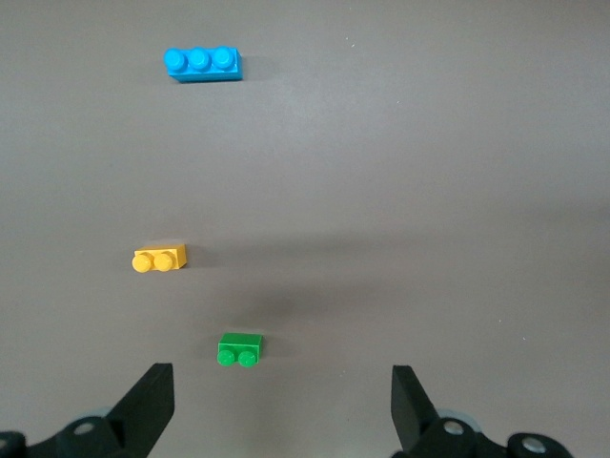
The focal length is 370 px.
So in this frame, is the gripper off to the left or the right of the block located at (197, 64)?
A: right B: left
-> A
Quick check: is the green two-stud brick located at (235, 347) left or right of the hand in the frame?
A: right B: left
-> B
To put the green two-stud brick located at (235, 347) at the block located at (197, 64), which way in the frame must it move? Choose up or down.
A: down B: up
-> B
